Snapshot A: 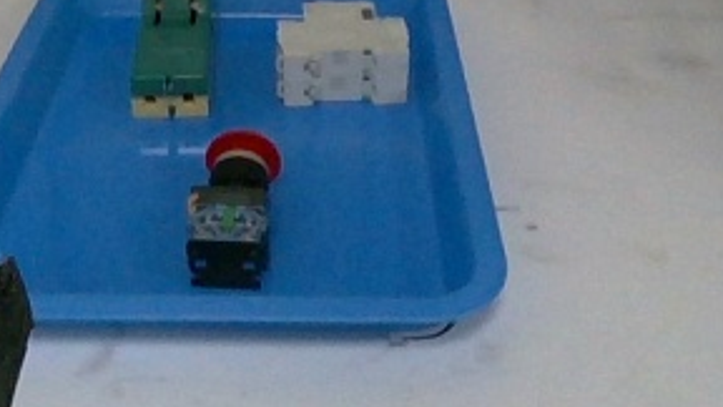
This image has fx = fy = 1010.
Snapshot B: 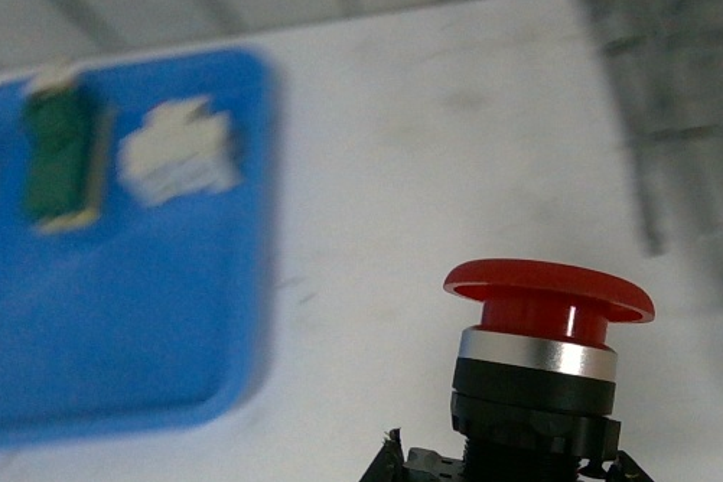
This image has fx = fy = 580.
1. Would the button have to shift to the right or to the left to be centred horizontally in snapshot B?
Left
